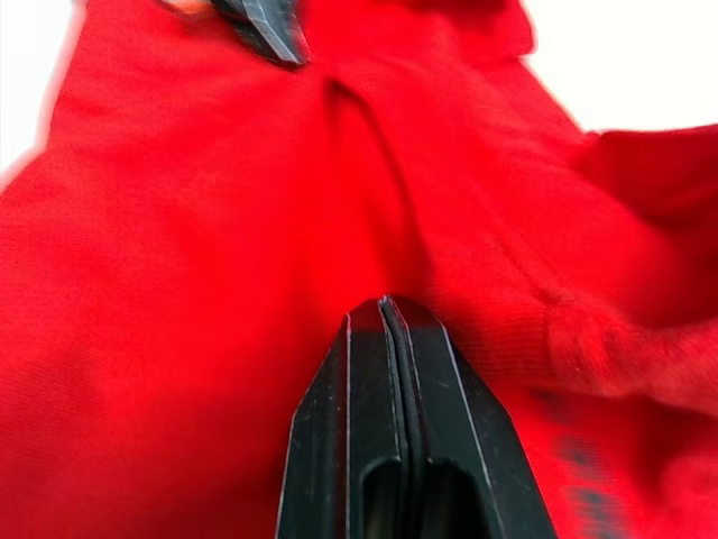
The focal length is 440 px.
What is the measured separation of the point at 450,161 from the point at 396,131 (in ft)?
0.054

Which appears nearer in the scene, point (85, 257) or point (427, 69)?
point (85, 257)

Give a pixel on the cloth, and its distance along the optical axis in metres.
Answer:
[379,253], 0.103 metres

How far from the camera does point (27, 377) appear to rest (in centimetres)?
7.6

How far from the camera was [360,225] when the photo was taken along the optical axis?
0.108 metres

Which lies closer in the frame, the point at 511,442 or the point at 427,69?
the point at 511,442

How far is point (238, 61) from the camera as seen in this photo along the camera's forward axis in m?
0.141

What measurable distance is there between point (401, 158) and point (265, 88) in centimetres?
5.4

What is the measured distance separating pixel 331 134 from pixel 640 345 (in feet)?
0.301

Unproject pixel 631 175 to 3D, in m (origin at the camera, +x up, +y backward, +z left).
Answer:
(0.026, -0.127, -0.079)

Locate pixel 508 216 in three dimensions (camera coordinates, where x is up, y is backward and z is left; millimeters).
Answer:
(13, -110, -37)

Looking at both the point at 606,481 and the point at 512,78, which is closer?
the point at 606,481

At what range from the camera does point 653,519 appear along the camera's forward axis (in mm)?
82

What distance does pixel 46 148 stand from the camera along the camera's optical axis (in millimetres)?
108

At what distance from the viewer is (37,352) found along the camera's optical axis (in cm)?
7.9

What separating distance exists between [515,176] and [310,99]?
0.210 ft

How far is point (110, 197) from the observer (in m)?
0.101

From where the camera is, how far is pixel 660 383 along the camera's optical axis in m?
0.068
